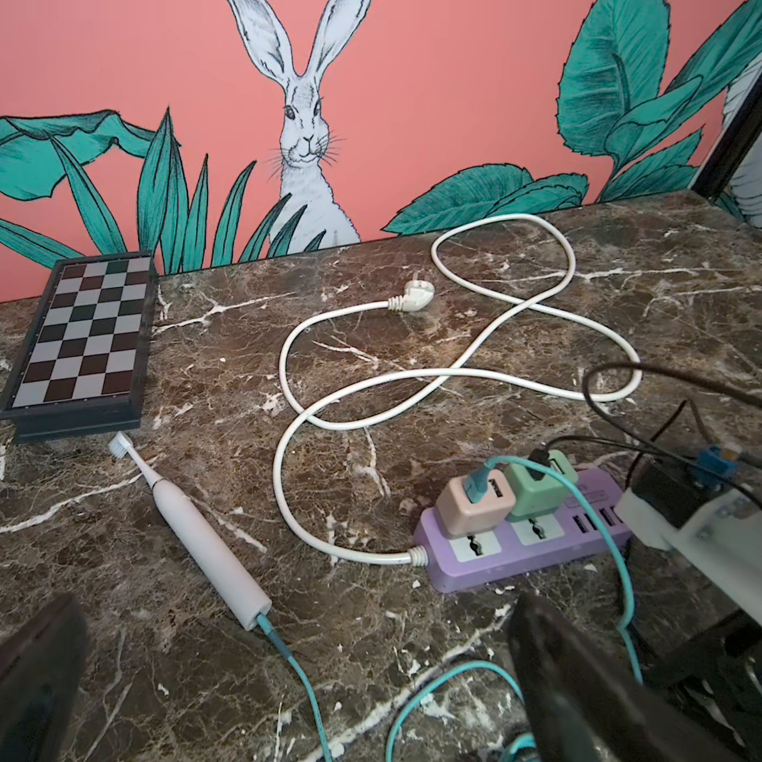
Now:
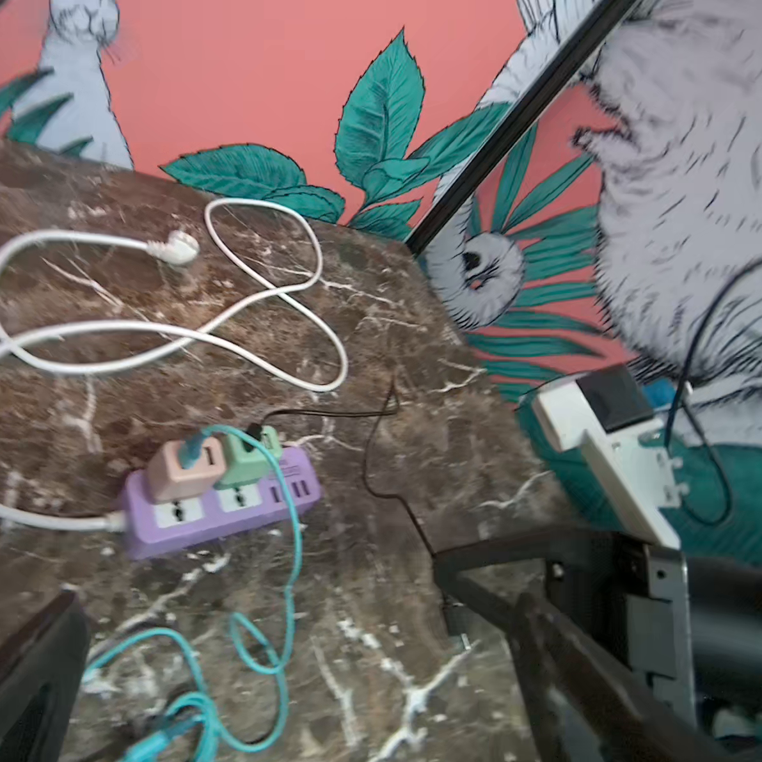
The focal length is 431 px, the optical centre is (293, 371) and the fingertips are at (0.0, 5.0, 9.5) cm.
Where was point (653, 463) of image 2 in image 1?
out of view
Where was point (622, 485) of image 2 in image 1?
out of view
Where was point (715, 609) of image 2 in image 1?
out of view
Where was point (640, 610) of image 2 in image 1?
out of view
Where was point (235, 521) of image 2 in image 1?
[538, 554]
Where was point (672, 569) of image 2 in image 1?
out of view
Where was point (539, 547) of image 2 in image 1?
out of view
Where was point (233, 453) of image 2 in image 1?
[520, 483]
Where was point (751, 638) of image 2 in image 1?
out of view
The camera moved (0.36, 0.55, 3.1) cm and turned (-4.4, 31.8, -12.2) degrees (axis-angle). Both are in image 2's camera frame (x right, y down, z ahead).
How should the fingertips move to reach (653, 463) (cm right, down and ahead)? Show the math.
In image 1: out of view, so can't triangulate
Depth by eye ≈ 22.1 cm
Right of the camera ≈ 18.5 cm
Down from the camera ≈ 4.5 cm
From the fingertips = (right, down, depth) - fingertips = (18.5, 4.5, 22.1) - (0.0, 5.0, 9.5) = (18.5, -0.5, 12.6) cm
Between the fingers? no
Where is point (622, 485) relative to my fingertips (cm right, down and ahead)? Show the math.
In image 1: out of view, so can't triangulate
Depth by eye ≈ 21.2 cm
Right of the camera ≈ 16.2 cm
Down from the camera ≈ 5.3 cm
From the fingertips = (right, down, depth) - fingertips = (16.2, 5.3, 21.2) - (0.0, 5.0, 9.5) = (16.2, 0.3, 11.7) cm
Between the fingers? no
